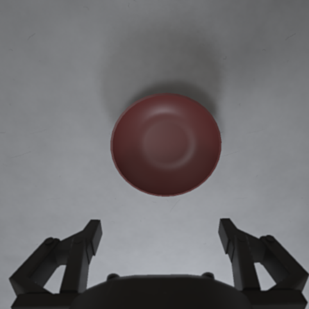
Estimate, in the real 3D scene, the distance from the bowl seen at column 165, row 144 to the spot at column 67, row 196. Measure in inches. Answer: 7.8 inches
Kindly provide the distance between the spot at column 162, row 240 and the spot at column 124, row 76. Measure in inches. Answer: 12.0 inches
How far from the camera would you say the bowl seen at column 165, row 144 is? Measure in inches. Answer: 13.0 inches
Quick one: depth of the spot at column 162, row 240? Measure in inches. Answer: 16.3 inches
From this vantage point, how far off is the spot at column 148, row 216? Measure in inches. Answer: 15.4 inches
